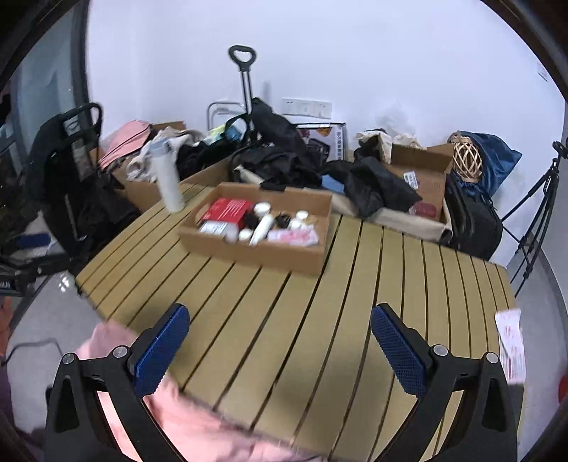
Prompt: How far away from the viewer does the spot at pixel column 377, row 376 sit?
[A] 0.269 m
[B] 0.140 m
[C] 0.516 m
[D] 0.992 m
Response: A

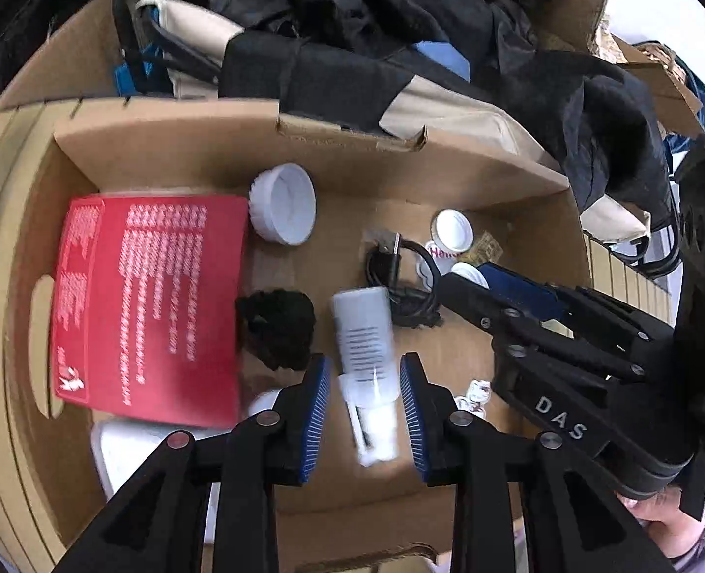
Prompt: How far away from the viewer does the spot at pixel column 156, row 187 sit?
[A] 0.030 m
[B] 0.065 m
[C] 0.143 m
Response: C

